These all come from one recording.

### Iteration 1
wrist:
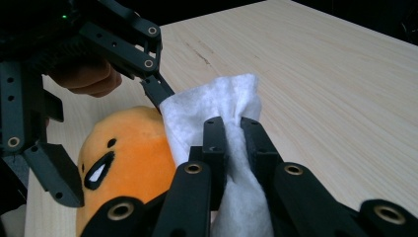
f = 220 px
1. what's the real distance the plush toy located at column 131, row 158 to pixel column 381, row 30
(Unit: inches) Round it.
68
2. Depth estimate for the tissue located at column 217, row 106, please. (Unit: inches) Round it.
5
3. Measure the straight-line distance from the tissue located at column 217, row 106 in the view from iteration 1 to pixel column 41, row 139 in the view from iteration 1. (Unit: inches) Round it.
4

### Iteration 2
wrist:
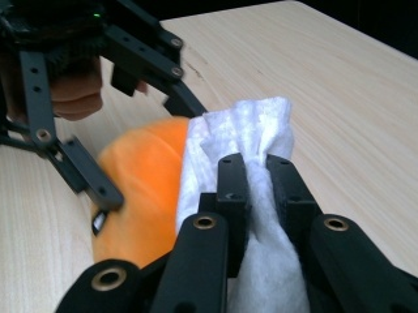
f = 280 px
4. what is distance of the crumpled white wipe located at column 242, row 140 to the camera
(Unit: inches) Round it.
5

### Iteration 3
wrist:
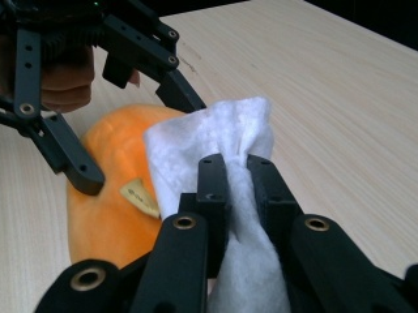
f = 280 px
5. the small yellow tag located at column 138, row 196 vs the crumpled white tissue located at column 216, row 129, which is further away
crumpled white tissue

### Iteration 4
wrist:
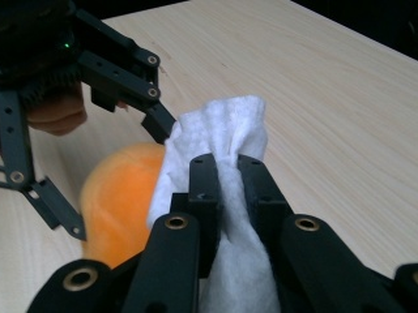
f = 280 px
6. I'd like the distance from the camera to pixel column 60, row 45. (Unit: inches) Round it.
6
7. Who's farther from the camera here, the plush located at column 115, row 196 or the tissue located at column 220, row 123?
tissue
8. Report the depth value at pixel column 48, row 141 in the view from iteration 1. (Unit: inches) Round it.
10
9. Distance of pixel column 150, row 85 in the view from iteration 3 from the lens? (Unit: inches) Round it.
14
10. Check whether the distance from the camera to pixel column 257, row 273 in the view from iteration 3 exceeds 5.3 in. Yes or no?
No
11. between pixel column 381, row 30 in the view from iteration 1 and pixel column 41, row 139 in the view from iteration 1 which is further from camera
pixel column 381, row 30 in the view from iteration 1
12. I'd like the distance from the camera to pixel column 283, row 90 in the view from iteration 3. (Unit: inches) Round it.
14
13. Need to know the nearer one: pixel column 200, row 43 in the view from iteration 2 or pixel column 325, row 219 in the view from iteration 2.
pixel column 325, row 219 in the view from iteration 2
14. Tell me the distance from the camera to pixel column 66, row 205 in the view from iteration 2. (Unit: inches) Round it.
10
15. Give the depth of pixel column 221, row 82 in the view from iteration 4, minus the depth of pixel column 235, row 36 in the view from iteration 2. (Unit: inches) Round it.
-4
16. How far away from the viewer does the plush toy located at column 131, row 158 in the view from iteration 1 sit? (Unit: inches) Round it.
4
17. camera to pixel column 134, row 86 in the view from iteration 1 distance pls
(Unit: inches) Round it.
13
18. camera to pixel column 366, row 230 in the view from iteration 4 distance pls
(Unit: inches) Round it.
9
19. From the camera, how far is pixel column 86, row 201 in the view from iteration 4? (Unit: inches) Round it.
4
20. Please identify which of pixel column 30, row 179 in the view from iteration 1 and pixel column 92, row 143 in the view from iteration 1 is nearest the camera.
pixel column 92, row 143 in the view from iteration 1
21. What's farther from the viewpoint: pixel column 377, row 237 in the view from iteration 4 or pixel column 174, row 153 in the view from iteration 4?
pixel column 377, row 237 in the view from iteration 4
